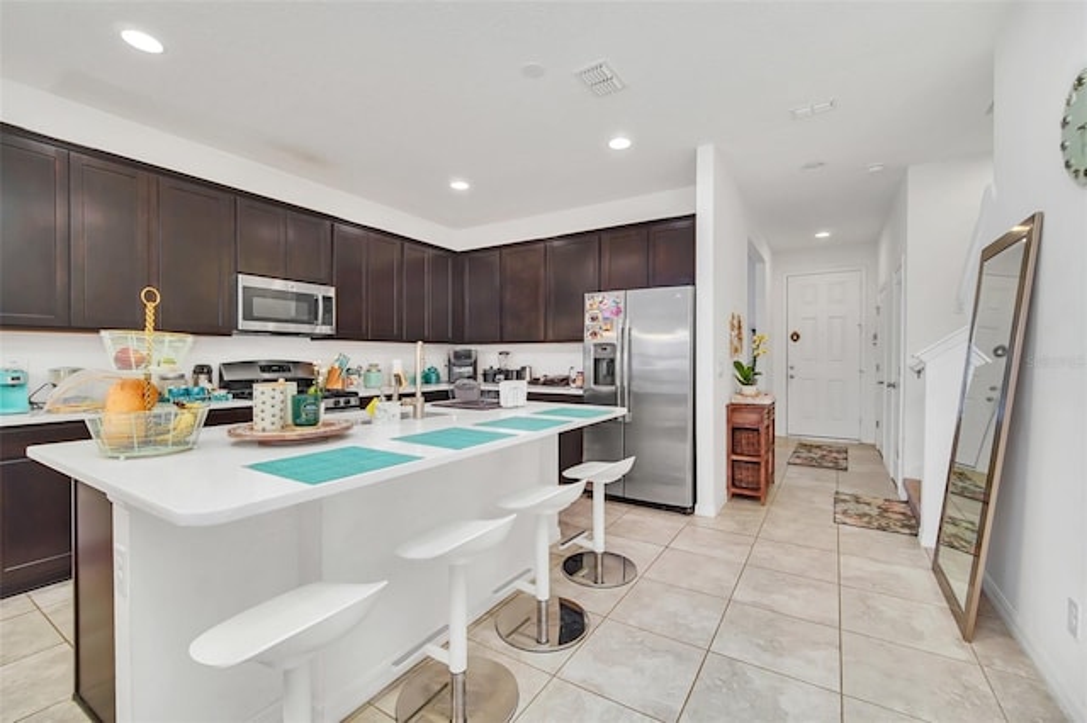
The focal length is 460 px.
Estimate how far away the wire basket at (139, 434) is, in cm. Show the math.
Endpoints: (86, 426), (208, 409)
True span ≈ 35.6 cm
Apparent span = sqrt((208 - 86)^2 + (426 - 409)^2) = 123 px
Depth = focal length * true span / apparent span = 460 * 35.6 / 123 = 133.1 cm
